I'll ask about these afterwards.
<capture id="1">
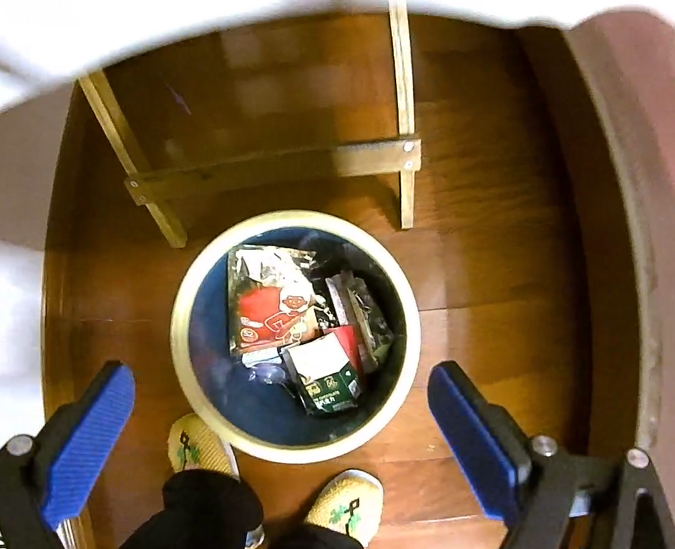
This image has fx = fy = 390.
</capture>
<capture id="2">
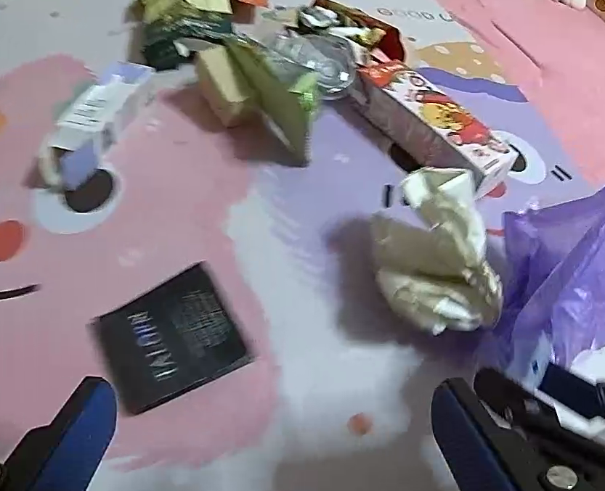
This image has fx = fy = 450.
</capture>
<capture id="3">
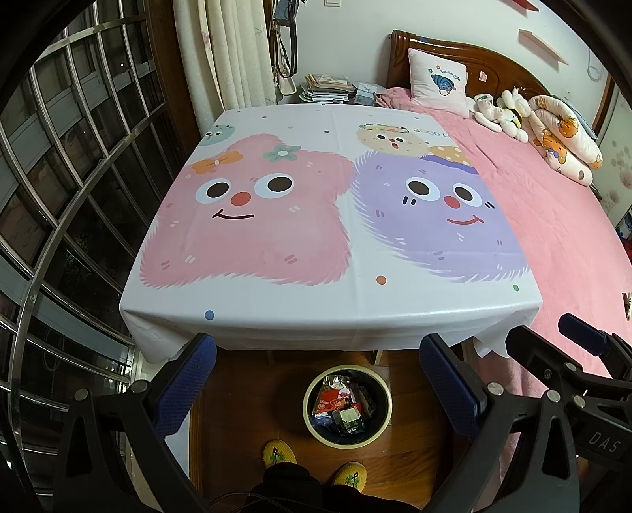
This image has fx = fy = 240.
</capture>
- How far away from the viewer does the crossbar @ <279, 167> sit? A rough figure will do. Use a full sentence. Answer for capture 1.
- The camera is separated from the crossbar @ <279, 167> by 19 inches.
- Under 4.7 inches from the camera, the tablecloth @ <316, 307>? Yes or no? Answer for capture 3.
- no
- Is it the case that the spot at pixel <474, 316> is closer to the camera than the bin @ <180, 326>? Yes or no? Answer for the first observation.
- no
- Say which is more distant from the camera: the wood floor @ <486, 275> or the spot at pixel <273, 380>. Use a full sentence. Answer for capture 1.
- Between the wood floor @ <486, 275> and the spot at pixel <273, 380>, the object deeper in the scene is the wood floor @ <486, 275>.
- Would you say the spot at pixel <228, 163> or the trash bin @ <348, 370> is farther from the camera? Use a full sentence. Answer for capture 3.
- Between the spot at pixel <228, 163> and the trash bin @ <348, 370>, the more distant from the lens is the trash bin @ <348, 370>.
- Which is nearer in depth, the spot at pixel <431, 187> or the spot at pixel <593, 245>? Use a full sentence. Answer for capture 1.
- Measured from the camera, the closer of the spot at pixel <431, 187> and the spot at pixel <593, 245> is the spot at pixel <593, 245>.
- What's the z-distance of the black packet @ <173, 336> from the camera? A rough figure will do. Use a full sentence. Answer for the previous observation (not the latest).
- Measured from the camera, the black packet @ <173, 336> is 9 inches away.
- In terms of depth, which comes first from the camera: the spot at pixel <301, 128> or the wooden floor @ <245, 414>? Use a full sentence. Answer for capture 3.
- Checking the spot at pixel <301, 128> against the wooden floor @ <245, 414>, the one with less depth is the spot at pixel <301, 128>.
